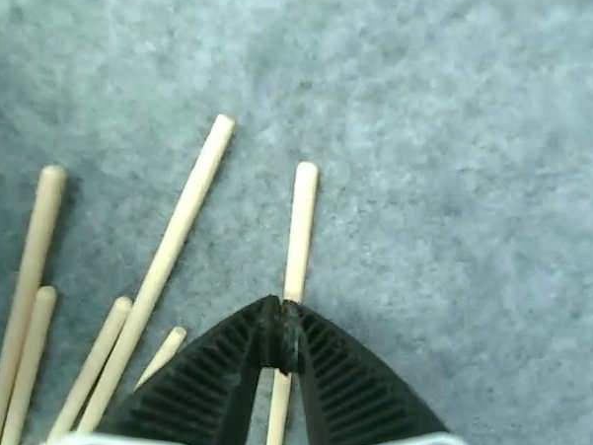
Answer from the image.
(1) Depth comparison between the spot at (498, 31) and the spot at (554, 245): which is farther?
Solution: the spot at (554, 245)
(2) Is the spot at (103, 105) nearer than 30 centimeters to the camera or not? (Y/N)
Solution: Y
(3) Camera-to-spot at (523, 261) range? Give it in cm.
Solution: ~12.6 centimeters
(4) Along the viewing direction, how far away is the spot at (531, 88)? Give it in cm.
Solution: ~10.7 centimeters
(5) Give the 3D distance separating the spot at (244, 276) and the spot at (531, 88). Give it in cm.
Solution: ~9.1 centimeters
